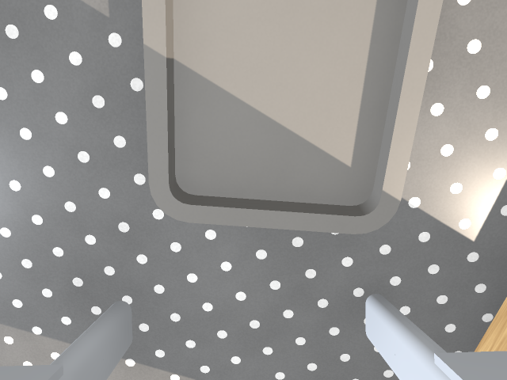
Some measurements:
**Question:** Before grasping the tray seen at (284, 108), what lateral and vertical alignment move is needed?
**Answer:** 1.1 centimetres to the right, 7.5 centimetres up.

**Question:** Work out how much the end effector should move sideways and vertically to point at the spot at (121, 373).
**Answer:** 5.5 centimetres to the left, 3.1 centimetres down.

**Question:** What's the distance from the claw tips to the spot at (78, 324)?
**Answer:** ~7.2 centimetres.

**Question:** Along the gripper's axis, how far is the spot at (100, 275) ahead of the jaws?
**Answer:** ~0.8 centimetres.

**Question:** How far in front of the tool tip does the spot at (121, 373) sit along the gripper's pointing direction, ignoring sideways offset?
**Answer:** ~2.3 centimetres.

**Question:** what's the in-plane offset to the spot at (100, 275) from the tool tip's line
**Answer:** 5.8 centimetres to the left, 1.5 centimetres up.

